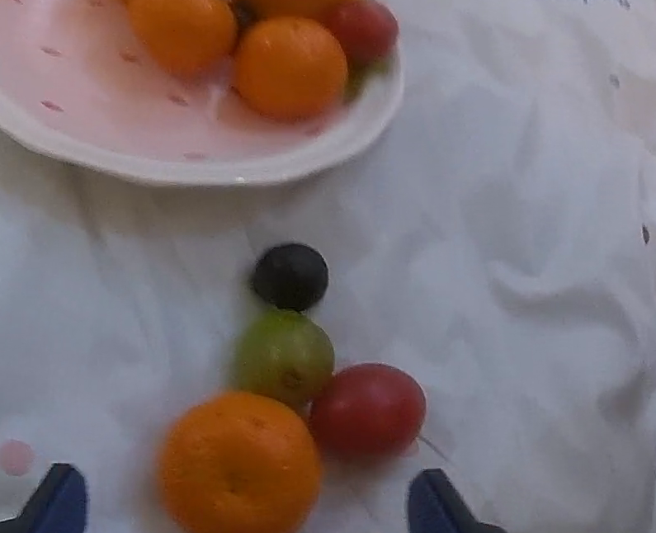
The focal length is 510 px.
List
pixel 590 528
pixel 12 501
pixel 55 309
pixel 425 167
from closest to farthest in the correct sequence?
pixel 12 501 < pixel 55 309 < pixel 590 528 < pixel 425 167

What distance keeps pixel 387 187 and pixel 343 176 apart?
0.019 m

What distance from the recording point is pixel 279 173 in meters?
0.162

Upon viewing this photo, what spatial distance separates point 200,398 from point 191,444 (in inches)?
1.08

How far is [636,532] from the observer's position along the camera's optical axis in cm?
17.1

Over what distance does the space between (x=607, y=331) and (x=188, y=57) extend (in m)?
0.213

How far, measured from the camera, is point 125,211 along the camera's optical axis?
6.26 inches

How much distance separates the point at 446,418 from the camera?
0.174m

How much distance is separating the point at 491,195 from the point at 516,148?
0.039 meters

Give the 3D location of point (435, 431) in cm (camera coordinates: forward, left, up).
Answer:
(17.1, -3.9, -5.7)

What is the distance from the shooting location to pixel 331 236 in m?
0.186

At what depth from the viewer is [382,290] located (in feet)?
0.610

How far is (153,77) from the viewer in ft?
0.625

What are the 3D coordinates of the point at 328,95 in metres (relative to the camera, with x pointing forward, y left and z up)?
(0.193, -0.002, 0.067)

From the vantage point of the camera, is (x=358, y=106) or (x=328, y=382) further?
(x=358, y=106)

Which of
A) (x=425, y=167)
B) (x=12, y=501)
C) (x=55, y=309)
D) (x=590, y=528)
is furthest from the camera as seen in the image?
(x=425, y=167)

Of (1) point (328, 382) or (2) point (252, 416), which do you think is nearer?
(2) point (252, 416)

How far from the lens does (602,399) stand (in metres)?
0.193

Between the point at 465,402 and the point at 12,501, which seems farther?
the point at 465,402

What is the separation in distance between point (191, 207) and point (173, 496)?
0.096 meters

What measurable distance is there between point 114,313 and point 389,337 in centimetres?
9.5

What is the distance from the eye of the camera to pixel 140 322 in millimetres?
148

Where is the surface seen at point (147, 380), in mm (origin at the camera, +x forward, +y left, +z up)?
(142, 54, -34)
